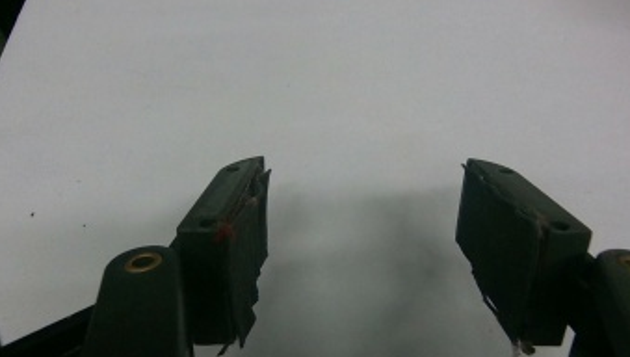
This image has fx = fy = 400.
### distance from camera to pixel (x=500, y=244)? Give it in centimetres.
7.8 centimetres

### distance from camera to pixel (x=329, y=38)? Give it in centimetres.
17.1 centimetres

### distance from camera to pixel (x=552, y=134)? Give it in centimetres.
13.9 centimetres

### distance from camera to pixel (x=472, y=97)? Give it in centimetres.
15.0 centimetres

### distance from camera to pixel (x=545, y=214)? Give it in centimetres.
7.0 centimetres

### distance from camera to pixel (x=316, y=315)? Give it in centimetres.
11.0 centimetres

